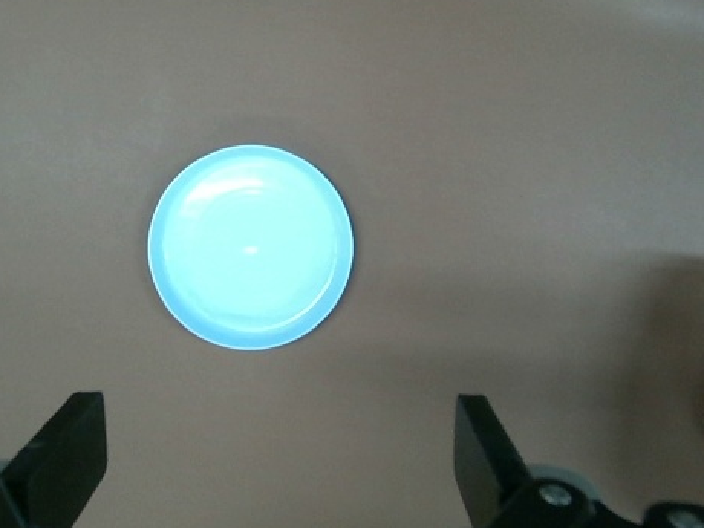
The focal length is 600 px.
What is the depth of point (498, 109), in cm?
56.2
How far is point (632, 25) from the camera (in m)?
0.566
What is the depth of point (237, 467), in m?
0.547
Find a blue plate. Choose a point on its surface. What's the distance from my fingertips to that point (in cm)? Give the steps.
Where the fingertips would meet: at (279, 428), depth ≈ 16.4 cm
Blue plate: at (248, 228), depth ≈ 55.0 cm
Ahead = object depth − fingertip depth = 55.0 − 16.4 = 38.6 cm
Right of the fingertips ≈ -5.3 cm
Down from the fingertips ≈ -3.9 cm
Straight-line distance = √(ahead² + right² + down²) = √(38.6² + (-5.3)² + (-3.9)²) = 39.2 cm
